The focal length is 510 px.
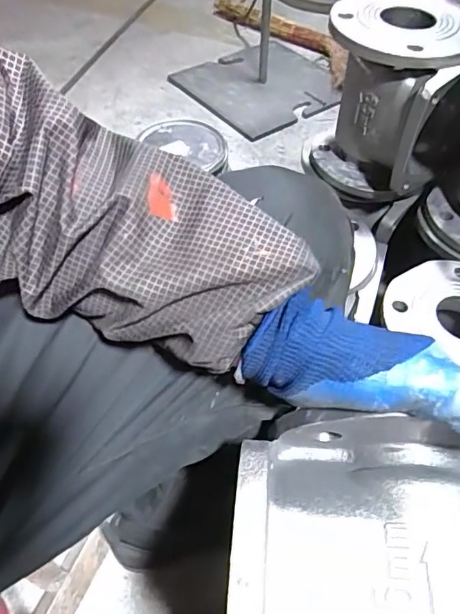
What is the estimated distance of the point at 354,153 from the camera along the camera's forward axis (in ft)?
2.23

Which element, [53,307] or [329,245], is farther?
[329,245]

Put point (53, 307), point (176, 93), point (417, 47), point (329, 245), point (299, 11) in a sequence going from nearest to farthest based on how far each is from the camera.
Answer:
1. point (53, 307)
2. point (329, 245)
3. point (417, 47)
4. point (176, 93)
5. point (299, 11)

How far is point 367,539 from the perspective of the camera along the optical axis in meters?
0.27

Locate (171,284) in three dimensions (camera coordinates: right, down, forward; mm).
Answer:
(-29, -11, 259)

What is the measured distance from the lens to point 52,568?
0.56m

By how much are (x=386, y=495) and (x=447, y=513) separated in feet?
0.10

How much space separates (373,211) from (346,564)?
55.6 cm

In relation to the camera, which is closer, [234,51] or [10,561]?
[10,561]

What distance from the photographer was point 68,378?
0.31 meters

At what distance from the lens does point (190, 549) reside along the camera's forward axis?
1.769 feet

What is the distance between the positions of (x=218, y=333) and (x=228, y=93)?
1082 millimetres

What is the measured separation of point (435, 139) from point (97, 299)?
57.3 cm

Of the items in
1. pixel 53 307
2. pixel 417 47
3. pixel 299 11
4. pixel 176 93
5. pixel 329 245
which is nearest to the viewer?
pixel 53 307

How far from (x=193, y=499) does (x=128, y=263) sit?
0.948 ft

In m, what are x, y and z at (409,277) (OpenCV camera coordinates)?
(0.214, -0.035, 0.599)

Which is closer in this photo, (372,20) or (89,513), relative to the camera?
(89,513)

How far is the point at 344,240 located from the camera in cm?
32.7

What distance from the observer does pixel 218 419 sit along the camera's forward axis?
0.34 m

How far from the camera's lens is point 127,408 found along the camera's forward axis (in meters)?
0.32

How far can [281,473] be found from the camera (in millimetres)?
315

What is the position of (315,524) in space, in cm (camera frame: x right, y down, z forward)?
(4.7, 12.0, 27.9)

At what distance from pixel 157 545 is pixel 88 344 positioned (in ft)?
1.05
